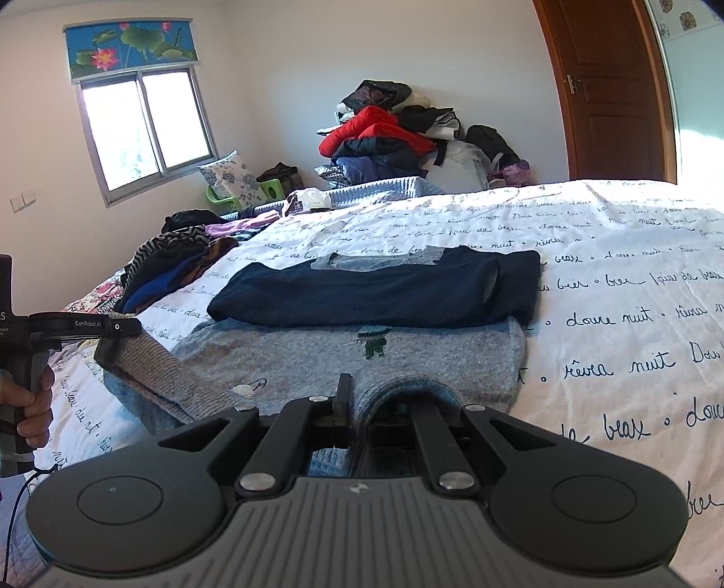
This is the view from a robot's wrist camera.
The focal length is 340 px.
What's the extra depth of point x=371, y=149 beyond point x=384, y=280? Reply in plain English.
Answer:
Point x=371, y=149 is farther by 1.39 meters.
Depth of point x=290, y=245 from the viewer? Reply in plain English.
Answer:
Its depth is about 0.72 meters.
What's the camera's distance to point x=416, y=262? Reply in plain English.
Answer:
About 0.45 meters from the camera.
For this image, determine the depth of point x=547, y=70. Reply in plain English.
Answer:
The depth is 1.71 meters.
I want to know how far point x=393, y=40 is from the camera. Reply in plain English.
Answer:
About 2.01 meters.
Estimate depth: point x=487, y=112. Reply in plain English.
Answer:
Close to 2.06 meters.
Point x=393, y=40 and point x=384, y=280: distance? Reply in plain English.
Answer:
approx 2.54 meters
